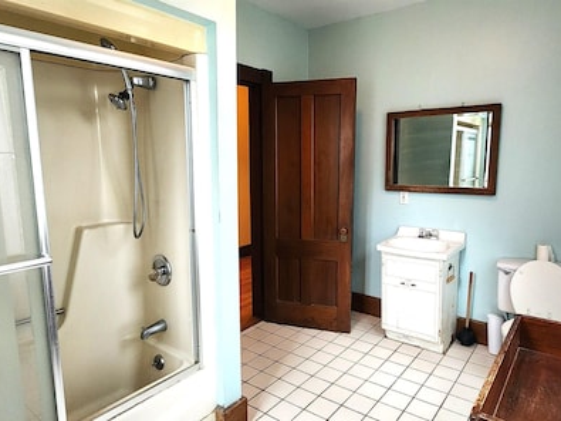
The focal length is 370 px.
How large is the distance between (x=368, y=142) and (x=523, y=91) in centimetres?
116

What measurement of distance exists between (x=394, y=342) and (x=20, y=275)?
2434mm

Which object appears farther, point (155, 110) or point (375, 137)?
point (375, 137)

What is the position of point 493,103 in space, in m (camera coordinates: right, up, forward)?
(1.50, 0.75, 2.49)

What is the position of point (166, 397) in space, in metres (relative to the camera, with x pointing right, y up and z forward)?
(-0.48, -0.80, 1.61)

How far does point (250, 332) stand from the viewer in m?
3.06

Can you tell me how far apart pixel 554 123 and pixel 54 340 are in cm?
292

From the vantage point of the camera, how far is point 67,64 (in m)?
1.86

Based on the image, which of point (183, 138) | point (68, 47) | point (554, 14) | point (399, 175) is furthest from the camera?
point (399, 175)

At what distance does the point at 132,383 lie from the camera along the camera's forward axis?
6.45ft

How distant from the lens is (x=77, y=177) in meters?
2.03

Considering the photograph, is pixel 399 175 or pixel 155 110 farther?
pixel 399 175

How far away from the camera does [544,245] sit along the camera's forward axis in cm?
236

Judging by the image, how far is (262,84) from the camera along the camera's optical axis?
2.96m

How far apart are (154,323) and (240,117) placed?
127 inches

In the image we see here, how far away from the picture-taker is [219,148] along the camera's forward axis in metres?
1.69

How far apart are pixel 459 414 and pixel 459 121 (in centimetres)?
192

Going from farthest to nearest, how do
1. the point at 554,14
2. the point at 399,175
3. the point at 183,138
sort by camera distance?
the point at 399,175 > the point at 554,14 > the point at 183,138

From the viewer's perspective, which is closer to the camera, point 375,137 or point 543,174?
point 543,174

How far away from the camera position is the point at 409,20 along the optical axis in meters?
2.79

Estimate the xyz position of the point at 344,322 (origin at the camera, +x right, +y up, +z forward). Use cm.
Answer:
(53, -90, 294)

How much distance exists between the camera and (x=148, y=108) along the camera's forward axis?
6.18ft

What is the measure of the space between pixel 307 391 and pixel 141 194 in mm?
1494
